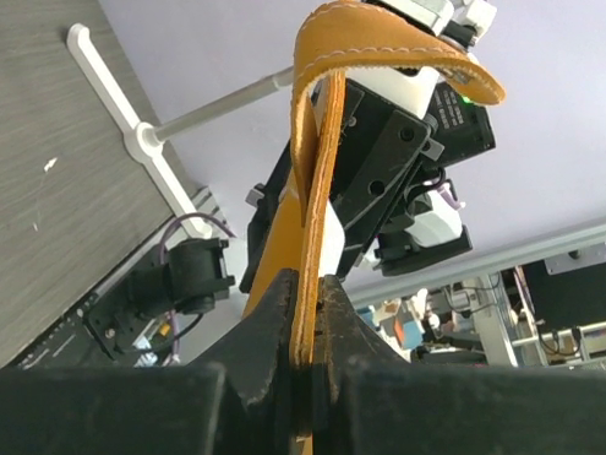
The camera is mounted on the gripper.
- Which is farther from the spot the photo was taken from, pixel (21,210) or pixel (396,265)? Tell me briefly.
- pixel (396,265)
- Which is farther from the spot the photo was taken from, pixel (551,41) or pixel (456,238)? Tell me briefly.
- pixel (551,41)
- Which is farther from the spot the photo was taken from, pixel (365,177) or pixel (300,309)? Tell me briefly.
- pixel (365,177)
